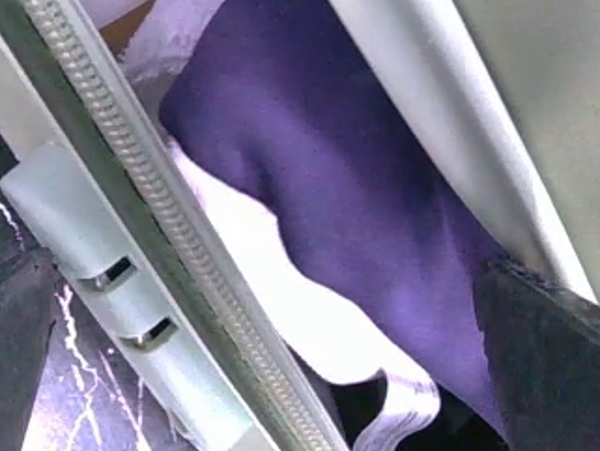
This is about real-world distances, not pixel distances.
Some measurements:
pixel (135, 285) → pixel (528, 309) length:
0.073 m
straight-line distance pixel (114, 403) to pixel (514, 120):
0.174 m
farther of pixel (563, 302) and pixel (27, 201):
pixel (27, 201)
pixel (528, 309) distance from viewpoint:
0.123 m
pixel (135, 285) vs pixel (114, 403) farther:
pixel (114, 403)
pixel (514, 120) depth estimate:
0.131 m
pixel (509, 70) distance from lens:
0.127 m
measured distance pixel (509, 70) to pixel (27, 201):
0.093 m
